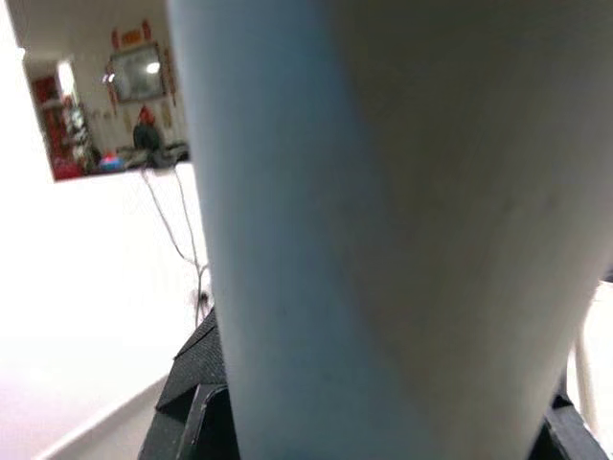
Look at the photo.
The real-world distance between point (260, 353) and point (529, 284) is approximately 40 mm.
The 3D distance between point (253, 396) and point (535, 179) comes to 53 mm.
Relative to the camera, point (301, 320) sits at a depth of 56 mm.
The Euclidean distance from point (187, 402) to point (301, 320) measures 34 mm.
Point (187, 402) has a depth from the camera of 73 mm.
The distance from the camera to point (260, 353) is 60 mm.
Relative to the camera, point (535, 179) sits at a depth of 49 mm.
